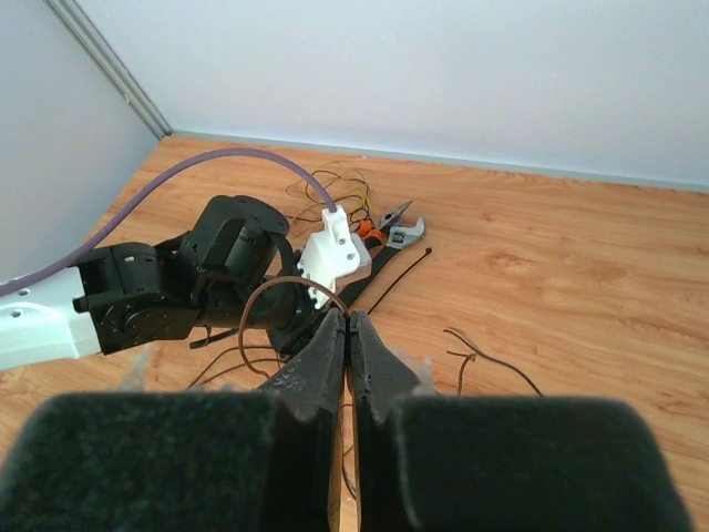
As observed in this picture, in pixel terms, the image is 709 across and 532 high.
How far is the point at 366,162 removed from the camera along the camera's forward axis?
28.21 inches

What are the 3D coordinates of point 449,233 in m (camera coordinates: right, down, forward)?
(0.136, -0.041, 0.599)

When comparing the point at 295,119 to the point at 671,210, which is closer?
the point at 671,210

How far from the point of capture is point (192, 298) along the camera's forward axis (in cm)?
36.1

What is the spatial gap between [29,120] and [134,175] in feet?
0.639

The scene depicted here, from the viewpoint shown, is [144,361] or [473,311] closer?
[473,311]

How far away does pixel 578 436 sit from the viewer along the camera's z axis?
0.032 m

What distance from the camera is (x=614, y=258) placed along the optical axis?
0.515m

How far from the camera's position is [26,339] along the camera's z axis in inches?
11.95

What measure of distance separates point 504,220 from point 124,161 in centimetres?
76.8

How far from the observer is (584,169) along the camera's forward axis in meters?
0.600

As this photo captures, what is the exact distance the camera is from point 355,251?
41.6 cm

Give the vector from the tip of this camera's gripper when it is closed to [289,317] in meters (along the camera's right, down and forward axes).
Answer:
(-0.057, 0.036, 0.292)

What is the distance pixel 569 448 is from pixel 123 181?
1023 millimetres

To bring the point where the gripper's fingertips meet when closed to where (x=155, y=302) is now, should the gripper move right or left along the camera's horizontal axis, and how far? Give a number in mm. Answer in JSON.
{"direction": "left", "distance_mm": 147}

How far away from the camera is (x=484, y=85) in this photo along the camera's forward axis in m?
0.556

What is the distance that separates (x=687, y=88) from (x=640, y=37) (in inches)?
3.21

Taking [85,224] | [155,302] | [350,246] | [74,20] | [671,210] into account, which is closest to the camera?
[155,302]

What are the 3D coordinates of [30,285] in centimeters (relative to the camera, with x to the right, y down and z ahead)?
(-23.6, 1.6, 31.4)

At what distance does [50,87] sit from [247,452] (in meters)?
0.949

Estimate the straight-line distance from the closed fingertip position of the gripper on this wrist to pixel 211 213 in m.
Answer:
0.249

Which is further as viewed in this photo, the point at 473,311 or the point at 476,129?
the point at 476,129

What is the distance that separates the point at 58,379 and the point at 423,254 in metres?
0.576

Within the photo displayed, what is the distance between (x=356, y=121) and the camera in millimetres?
706

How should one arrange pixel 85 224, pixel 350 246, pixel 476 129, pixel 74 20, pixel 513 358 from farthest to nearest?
pixel 85 224 → pixel 74 20 → pixel 476 129 → pixel 513 358 → pixel 350 246

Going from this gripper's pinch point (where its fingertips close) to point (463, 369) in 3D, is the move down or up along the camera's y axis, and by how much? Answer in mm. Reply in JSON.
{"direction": "down", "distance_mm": 102}

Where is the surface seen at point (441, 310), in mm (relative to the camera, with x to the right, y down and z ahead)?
(113, 60, 540)
